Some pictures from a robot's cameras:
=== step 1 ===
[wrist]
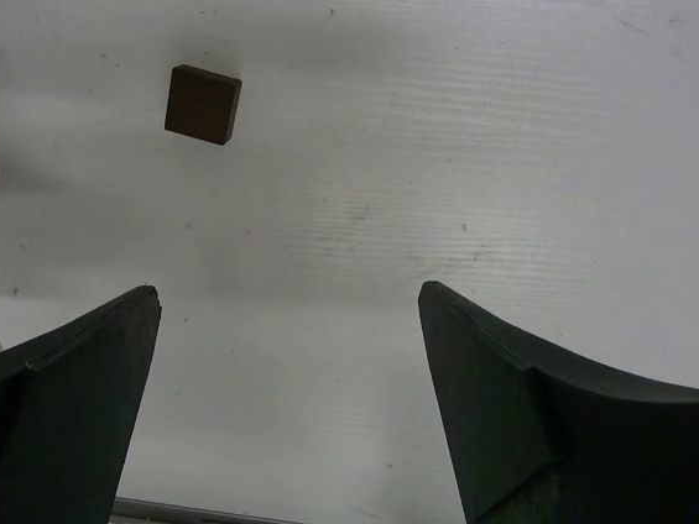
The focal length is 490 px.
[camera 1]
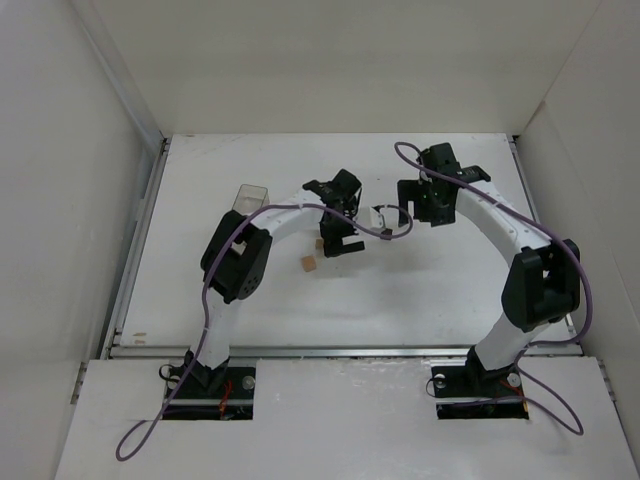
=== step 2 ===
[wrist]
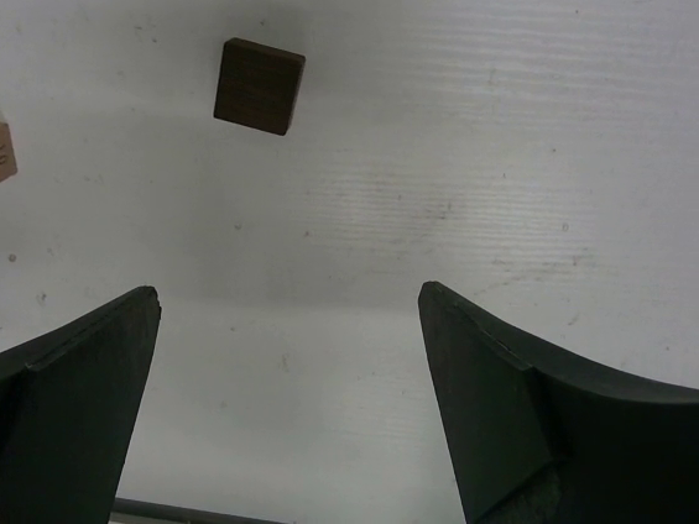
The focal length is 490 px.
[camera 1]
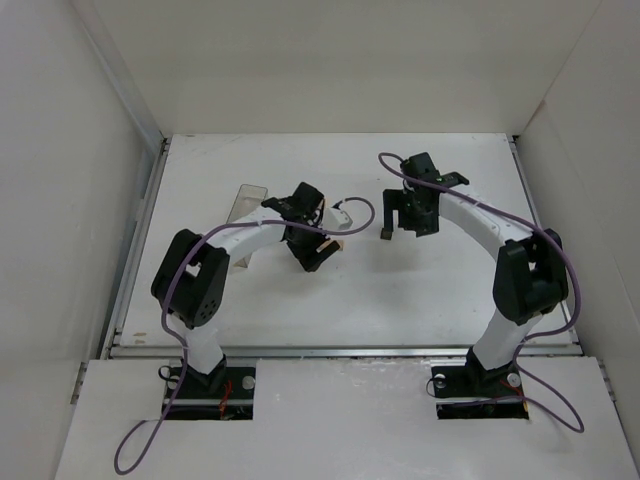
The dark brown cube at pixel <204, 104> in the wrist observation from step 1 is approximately 1.2 in in width.
